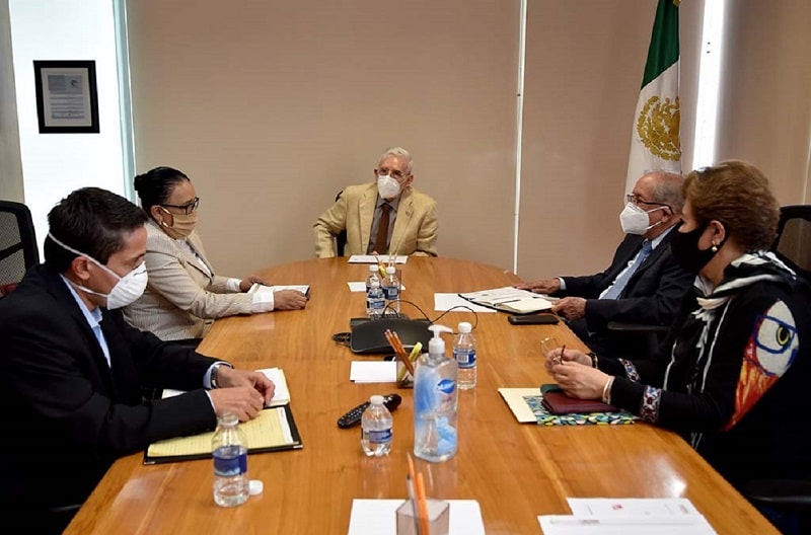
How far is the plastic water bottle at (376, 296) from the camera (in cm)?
250.0
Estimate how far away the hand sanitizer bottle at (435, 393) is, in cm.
137.2
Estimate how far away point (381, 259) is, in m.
3.652
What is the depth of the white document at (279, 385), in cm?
176.7
